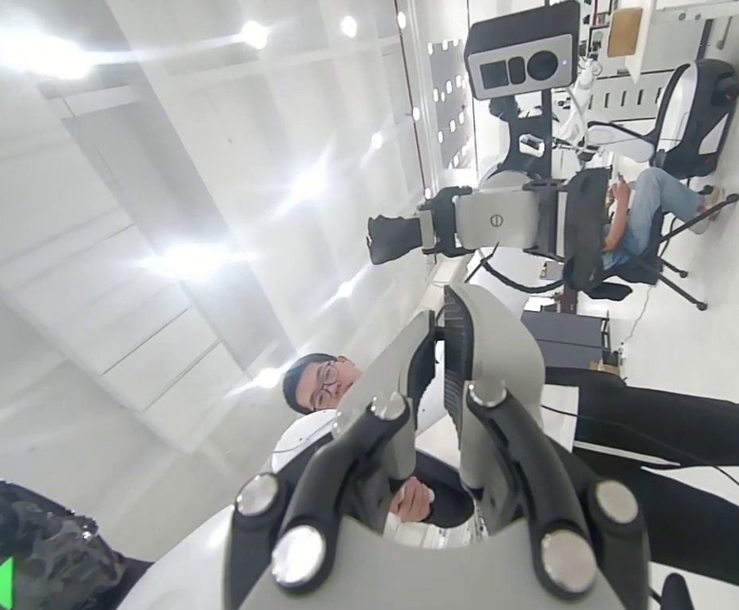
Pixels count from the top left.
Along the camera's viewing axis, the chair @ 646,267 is 207 centimetres out.
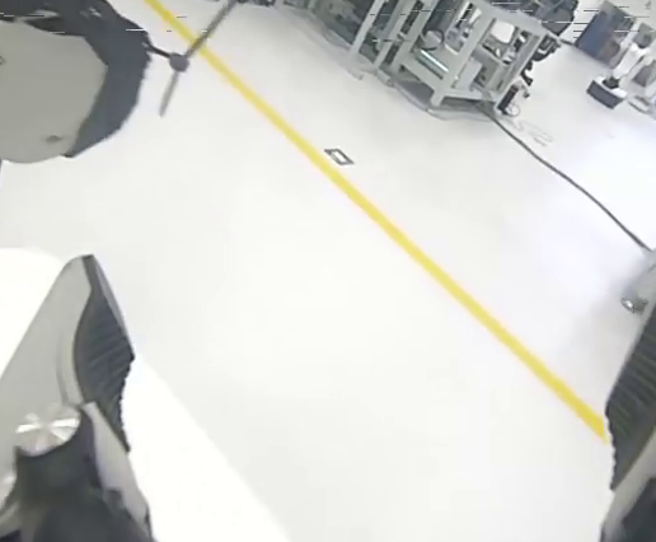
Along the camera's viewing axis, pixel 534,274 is 271 centimetres out.
